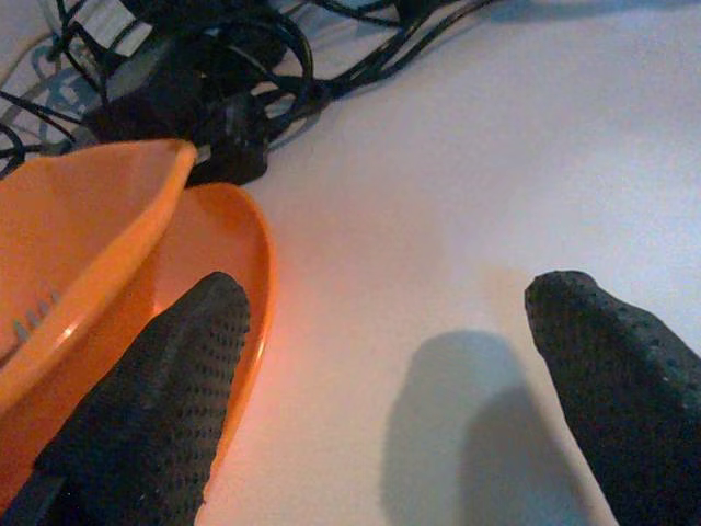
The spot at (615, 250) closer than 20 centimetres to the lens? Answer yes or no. Yes
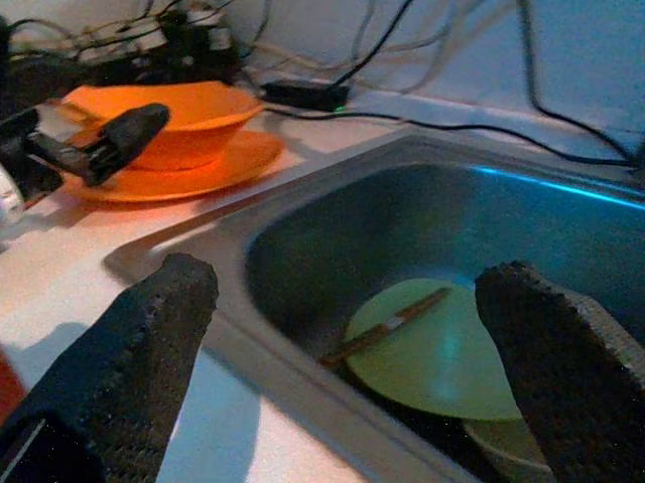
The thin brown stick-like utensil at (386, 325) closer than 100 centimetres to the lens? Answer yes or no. Yes
